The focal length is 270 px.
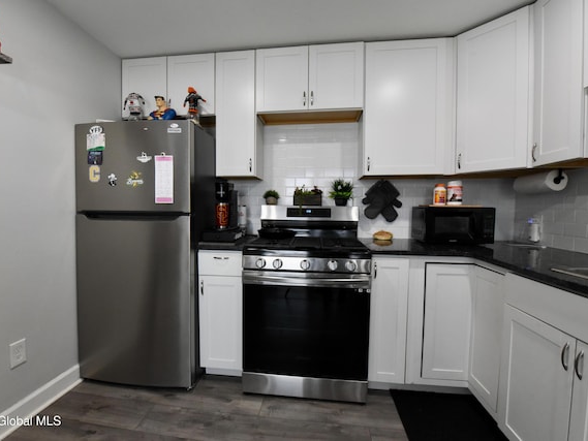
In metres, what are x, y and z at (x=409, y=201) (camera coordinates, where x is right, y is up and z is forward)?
(0.98, 0.16, 2.30)

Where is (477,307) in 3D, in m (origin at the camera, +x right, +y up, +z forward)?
(1.11, -0.52, 1.64)

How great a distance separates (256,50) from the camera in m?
2.05

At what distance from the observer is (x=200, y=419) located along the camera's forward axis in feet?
4.99

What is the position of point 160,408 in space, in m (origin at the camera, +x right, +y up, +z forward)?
(-0.82, -1.15, 1.61)

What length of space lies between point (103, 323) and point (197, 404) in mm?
829

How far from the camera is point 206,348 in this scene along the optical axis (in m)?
1.83

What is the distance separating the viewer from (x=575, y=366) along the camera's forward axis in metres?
0.99

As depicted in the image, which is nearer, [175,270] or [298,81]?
[175,270]

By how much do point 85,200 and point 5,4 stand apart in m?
1.09

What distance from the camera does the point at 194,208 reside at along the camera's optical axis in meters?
1.75

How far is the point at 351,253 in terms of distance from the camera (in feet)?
5.41

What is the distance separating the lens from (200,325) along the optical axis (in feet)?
6.00

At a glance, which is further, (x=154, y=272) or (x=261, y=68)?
(x=261, y=68)

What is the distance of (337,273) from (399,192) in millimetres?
1041

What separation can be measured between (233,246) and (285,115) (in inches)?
45.7

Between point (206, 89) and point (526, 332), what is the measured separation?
2495mm

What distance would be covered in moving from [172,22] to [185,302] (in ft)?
6.13

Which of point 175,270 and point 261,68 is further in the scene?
point 261,68

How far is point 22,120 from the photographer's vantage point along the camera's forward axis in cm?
145

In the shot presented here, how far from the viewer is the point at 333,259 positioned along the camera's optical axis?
1652mm
